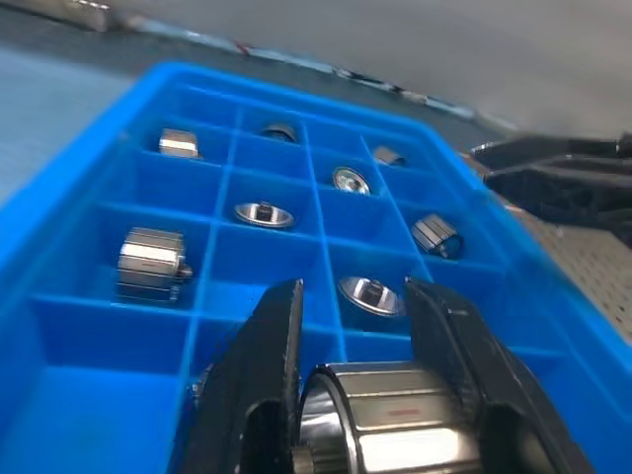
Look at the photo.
Operator: How much distance separates the camera from the metal roller at (394, 425) (inches)?
Robot: 2.5 in
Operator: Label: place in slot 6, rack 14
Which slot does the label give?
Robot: The label gives slot 6.
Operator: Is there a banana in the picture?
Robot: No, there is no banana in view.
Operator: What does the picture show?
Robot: A dark gripper holds a shiny metal cylinder over a blue divided tray with more metal parts in its compartments.
Operator: What depth would a depth sensor at the camera report for pixel (76, 197) (inches)?
Robot: 5.7 in
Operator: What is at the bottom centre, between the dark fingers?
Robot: A shiny metal cylinder.
Operator: What's the spatial distance between the metal roller at (394, 425) and pixel (104, 425) (inches)?
Robot: 4.3 in
Operator: What is the depth value of pixel (99, 144) (inches)?
Robot: 6.7 in
